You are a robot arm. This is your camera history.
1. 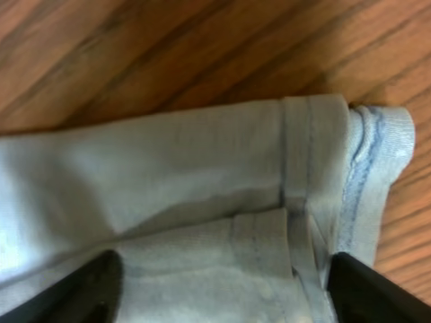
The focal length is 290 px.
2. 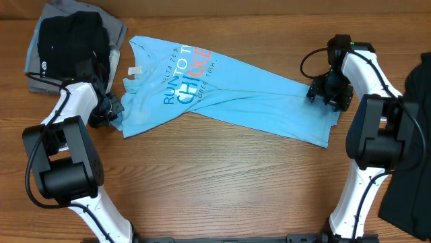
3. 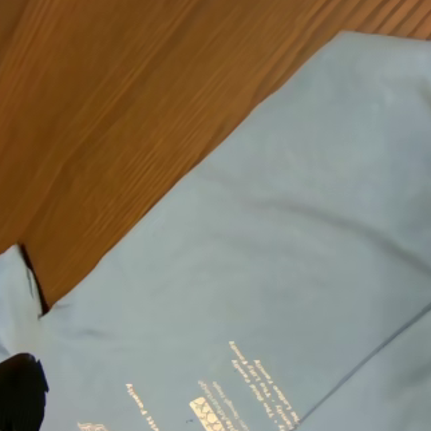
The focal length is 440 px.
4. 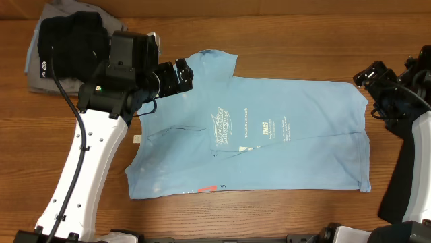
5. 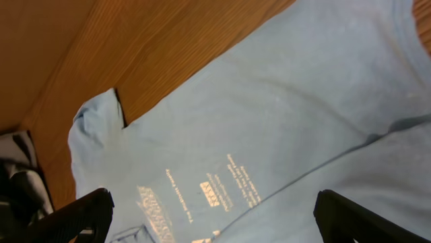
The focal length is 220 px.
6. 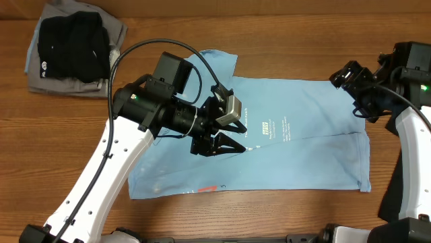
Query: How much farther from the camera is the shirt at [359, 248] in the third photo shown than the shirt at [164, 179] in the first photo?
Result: 8.5 inches
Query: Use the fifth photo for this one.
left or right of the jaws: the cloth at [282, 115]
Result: right
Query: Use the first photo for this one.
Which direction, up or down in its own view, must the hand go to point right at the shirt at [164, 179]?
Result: up
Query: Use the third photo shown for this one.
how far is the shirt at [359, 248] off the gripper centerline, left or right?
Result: 3.0 inches to the right
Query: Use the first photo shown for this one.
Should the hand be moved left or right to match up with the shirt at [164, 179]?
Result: left
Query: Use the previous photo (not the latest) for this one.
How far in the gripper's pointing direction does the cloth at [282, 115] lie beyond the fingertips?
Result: about 7.3 inches
